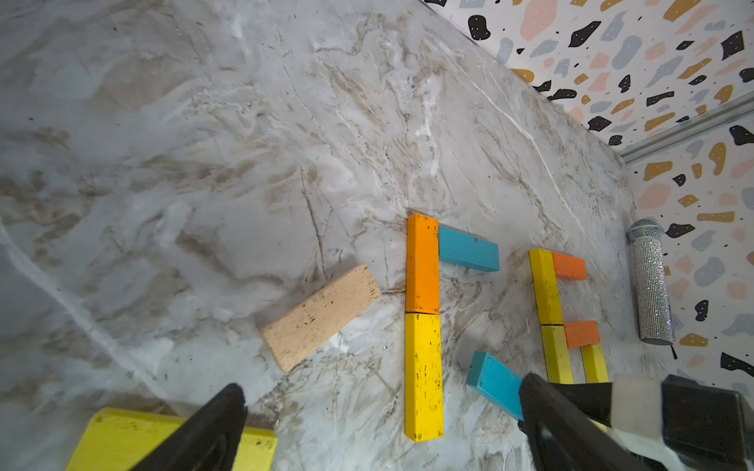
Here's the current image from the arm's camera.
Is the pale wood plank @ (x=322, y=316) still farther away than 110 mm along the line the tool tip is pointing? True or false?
false
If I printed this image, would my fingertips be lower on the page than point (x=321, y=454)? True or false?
false
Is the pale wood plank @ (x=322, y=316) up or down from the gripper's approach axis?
down
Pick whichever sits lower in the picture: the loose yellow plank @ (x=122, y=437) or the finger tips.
the loose yellow plank @ (x=122, y=437)
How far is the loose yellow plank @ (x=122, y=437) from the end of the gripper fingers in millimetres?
approx. 132 mm
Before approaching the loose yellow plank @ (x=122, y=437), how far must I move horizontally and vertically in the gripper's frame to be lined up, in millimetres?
122 mm to the left, 48 mm down
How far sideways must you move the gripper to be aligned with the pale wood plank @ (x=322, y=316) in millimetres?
35 mm to the left
